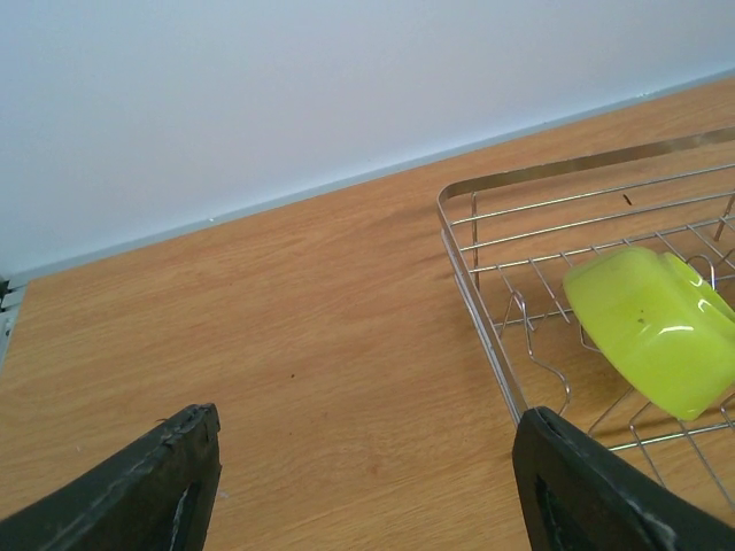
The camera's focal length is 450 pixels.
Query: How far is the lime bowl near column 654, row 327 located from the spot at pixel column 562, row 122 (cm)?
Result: 44.5
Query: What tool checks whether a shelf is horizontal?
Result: A spirit level
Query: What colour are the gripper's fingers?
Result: The gripper's fingers are black.
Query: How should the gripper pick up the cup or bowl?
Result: Grasp it gently by the rim or sides and lift it clear of the wires before moving it away.
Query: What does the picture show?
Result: Two black gripper fingers reach over a wooden surface beside a pale wall, with a lime-green vessel lying in a metal wire rack on the right.
